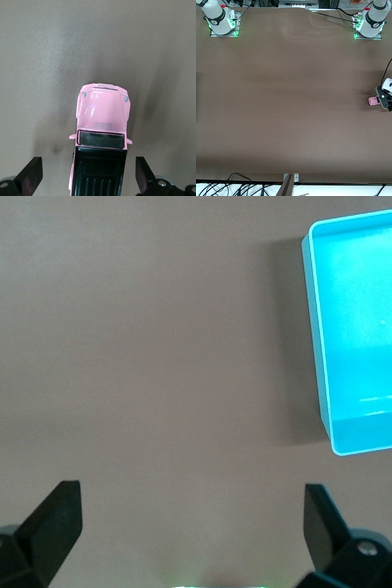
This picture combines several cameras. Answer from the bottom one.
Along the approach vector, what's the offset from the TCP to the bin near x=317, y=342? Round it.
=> About 38 centimeters
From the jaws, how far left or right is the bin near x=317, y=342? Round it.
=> 15 centimeters to the right
